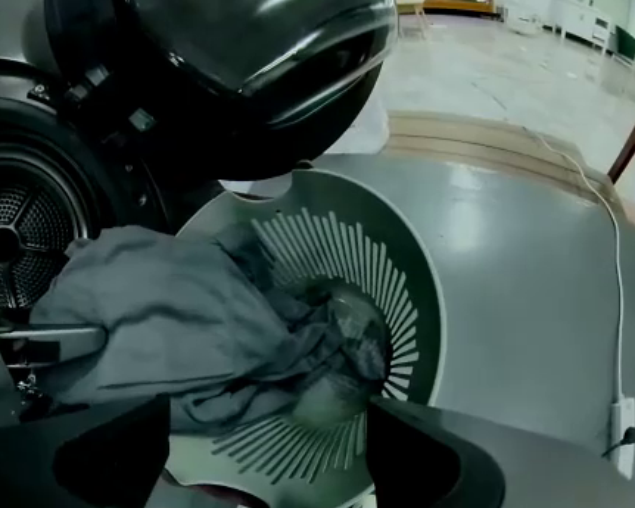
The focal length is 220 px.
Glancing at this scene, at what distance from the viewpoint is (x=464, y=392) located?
0.314 metres

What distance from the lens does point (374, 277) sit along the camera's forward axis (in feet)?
1.051

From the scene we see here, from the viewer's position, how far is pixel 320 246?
0.356m

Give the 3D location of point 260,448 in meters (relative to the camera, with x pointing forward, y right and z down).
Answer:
(0.210, -0.063, 0.247)

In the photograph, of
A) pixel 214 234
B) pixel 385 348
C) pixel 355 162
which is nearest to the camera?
pixel 214 234

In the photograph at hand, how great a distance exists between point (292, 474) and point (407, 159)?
0.749 m

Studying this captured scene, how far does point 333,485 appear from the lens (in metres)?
0.126

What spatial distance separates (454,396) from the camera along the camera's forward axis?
315 millimetres

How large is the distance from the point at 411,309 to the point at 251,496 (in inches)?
9.56

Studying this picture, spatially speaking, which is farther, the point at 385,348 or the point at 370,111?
the point at 370,111

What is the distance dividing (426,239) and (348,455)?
0.443 meters

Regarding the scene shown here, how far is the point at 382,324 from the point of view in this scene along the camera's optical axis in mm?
368

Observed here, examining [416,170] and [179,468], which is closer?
[179,468]

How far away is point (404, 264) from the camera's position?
21.2cm

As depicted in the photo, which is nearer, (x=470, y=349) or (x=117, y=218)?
(x=117, y=218)

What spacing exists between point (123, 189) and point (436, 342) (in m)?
0.350

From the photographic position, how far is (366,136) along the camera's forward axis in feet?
2.510

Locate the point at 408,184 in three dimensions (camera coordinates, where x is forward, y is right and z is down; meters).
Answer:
(0.587, 0.242, -0.184)

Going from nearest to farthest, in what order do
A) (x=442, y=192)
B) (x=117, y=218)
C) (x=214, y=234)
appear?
1. (x=117, y=218)
2. (x=214, y=234)
3. (x=442, y=192)

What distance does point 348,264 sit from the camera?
36.5 centimetres

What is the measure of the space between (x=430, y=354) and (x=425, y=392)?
2.8 cm

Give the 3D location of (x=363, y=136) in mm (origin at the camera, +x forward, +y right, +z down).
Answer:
(759, 166, -408)

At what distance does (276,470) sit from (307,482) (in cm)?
4.7
